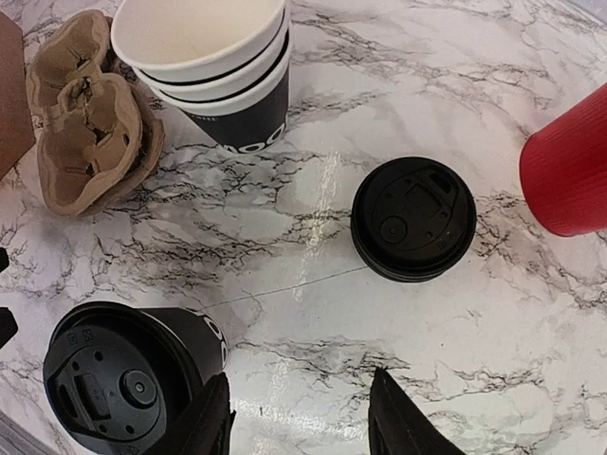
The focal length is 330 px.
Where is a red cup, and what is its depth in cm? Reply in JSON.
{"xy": [563, 158], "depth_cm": 18.6}
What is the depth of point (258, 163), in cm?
25.9
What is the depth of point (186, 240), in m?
0.254
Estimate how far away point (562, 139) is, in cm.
18.6
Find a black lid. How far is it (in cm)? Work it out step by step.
Location: (413, 210)
Edge pixels: (413, 157), (413, 282)
Span in pixels = 282 - 157 = 125 px
Actual span ≈ 8.5 cm
Depth = focal length * actual span / span in pixels = 330 * 8.5 / 125 = 22.4 cm
